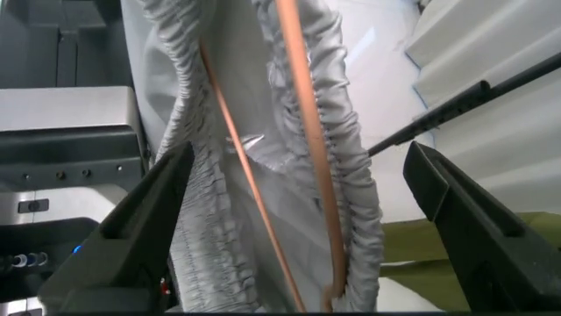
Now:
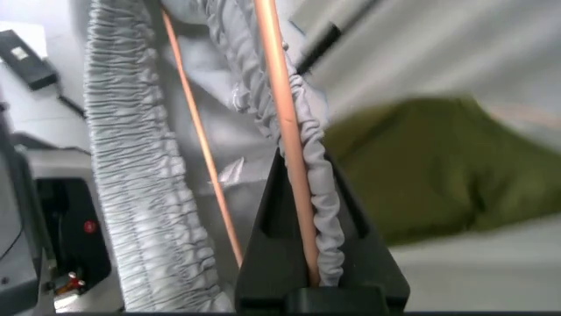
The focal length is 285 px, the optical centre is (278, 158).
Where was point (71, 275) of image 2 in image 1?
[164, 284]
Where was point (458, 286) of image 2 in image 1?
out of view
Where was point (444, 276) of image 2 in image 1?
out of view
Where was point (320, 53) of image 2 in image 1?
[464, 112]
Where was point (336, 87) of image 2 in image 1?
[454, 132]
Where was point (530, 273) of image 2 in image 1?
out of view
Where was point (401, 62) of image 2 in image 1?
[557, 119]
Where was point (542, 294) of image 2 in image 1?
out of view
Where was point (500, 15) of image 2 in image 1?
out of view
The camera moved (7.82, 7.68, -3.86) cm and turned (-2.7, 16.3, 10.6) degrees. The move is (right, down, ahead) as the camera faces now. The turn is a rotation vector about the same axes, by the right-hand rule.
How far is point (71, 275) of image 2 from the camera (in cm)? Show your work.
Same point in image 1: (164, 284)
Lens distortion: small
Corrected for the turn = (164, 284) rotated by (2.7, -16.3, -10.6) degrees = (89, 316)
Parallax in y = 316 - 275 = 41 px
Pixels from centre = 316 - 158 = 158 px
Depth = (focal length · move down - pixels from centre · move ahead) / parallax = (285 · 7.68 - 158 · (-3.86)) / 41 = (2188.8 - (-609.88)) / 41 = 2798.68 / 41 = 68.3 cm
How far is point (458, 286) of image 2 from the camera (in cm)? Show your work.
Same point in image 1: out of view, so can't triangulate
Depth ≈ 112.1 cm
